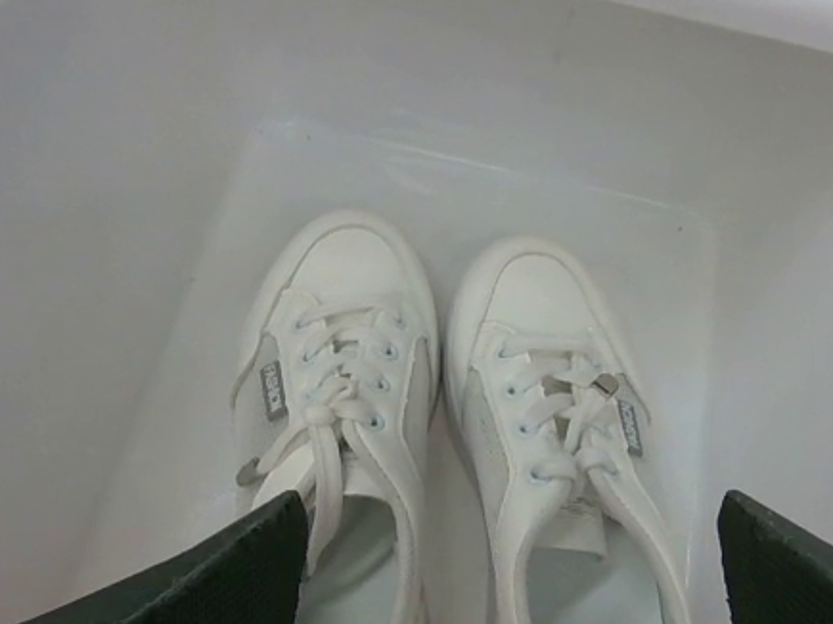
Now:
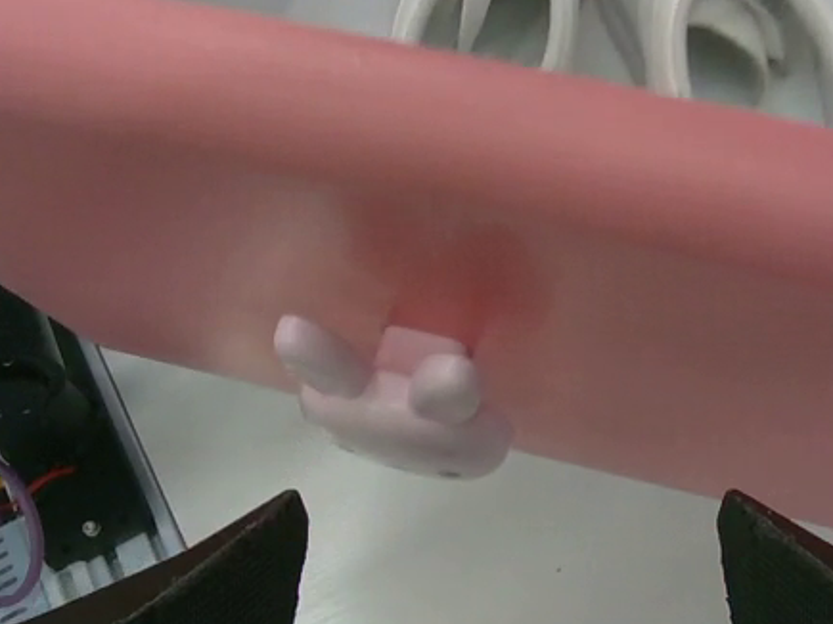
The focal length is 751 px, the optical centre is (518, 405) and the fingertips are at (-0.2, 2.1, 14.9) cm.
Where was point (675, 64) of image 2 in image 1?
[517, 613]
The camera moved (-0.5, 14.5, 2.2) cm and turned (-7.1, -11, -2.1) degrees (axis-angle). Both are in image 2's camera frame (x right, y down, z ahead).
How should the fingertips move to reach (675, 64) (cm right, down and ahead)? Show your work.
Same point in image 1: (517, 613)
Lens distortion: small
With the camera's turn undone = (517, 613) rotated by (7.1, 11, 2.1) degrees = (655, 521)
Disparity in y = 521 − 64 = 457 px
Pixels from centre = 521 − 405 = 116 px
Depth = (focal length × move down − pixels from centre × move ahead) / disparity = (751 × 14.5 − 116 × 2.2) / 457 = (10889.5 − 255.2) / 457 = 10634.3 / 457 = 23.3 cm
Right of the camera = (x − centre x) × depth / focal length = (675 − 518) × 23.3 / 751 = 4.9 cm
Down from the camera = (y − centre y) × depth / focal length = (64 − 405) × 23.3 / 751 = -10.6 cm
From the fingertips = (right, down, depth) − fingertips = (4.9, -10.6, 23.3) − (-0.2, 2.1, 14.9) = (5.1, -12.7, 8.4) cm
Between the fingers? no
